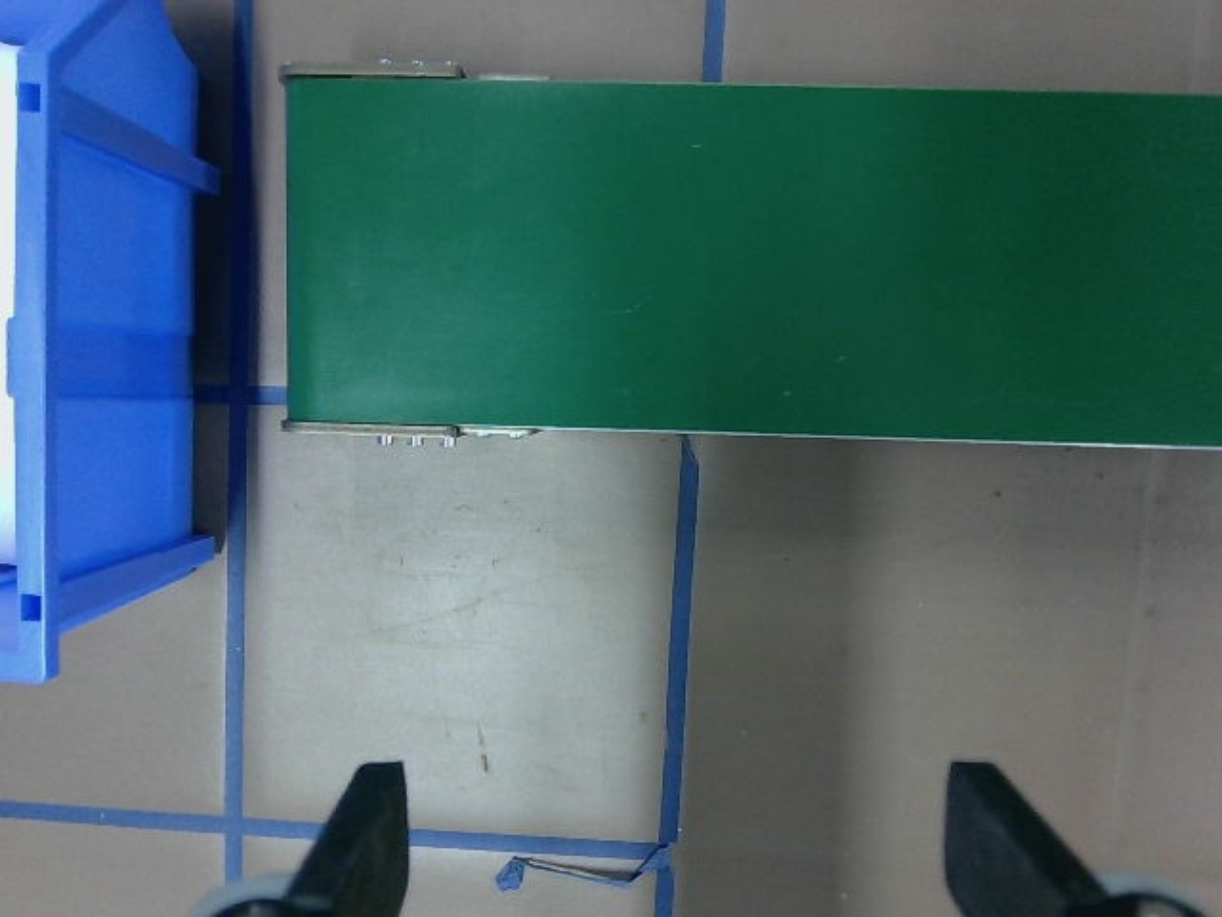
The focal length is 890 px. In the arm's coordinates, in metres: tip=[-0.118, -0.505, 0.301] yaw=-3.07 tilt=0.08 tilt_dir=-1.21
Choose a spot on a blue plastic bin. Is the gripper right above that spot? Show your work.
Blue plastic bin: at (111, 172)
Going straight down, the gripper lands at: (657, 547)
Error right in the picture ~ -0.228 m
Error up in the picture ~ 0.176 m
Picture right, in the arm's axes = (cos(yaw), sin(yaw)) = (cos(-3.07), sin(-3.07)) = (-0.997, -0.072)
Picture up, in the arm's axes = (-sin(yaw), cos(yaw)) = (0.072, -0.997)
Move = error right * picture right + error up * picture up = -0.228 * (-0.997, -0.072) + 0.176 * (0.072, -0.997) = (0.240, -0.159) m
Goal = tip + move = (-0.118, -0.505) + (0.240, -0.159) = (0.122, -0.664) m
Length of the move = sqrt(0.240**2 + (-0.159)**2) = 0.288 m
Lined up (within 0.02 m)? 0.288 >= 0.02, so no
